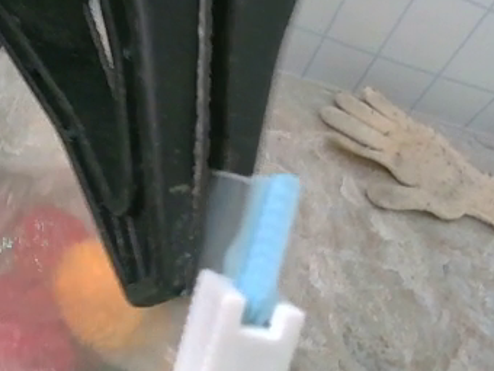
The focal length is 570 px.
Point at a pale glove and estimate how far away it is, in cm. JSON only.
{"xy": [440, 184], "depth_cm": 61.3}
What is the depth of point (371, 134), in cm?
63.1
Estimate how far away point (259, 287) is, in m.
0.072
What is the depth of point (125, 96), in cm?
7.3
